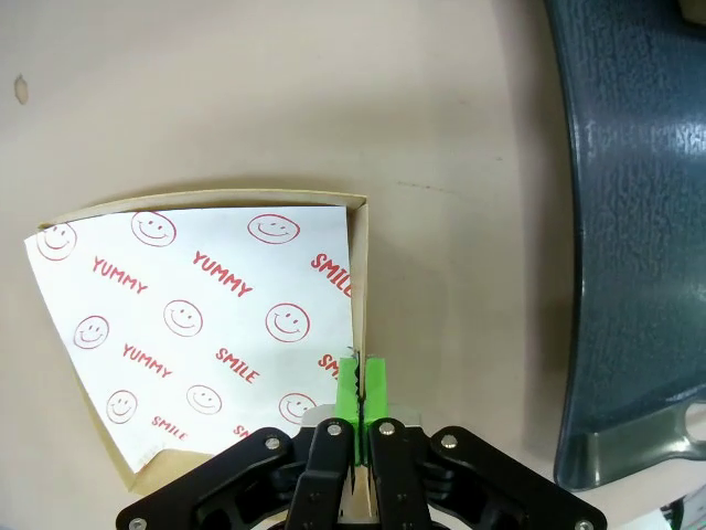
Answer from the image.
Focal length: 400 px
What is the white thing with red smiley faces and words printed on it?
It looks like a sheet of printed paper.

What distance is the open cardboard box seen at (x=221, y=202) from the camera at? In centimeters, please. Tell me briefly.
Close to 14.4 cm.

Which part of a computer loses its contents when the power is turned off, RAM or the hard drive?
RAM

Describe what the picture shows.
A black gripper with green fingertips is at the edge of a small cardboard box lined with printed paper, on a pale beige surface next to a dark, glossy, curved object.

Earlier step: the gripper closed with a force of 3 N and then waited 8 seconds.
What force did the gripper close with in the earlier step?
It closed with a force of 3 N.

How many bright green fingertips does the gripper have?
It has two.

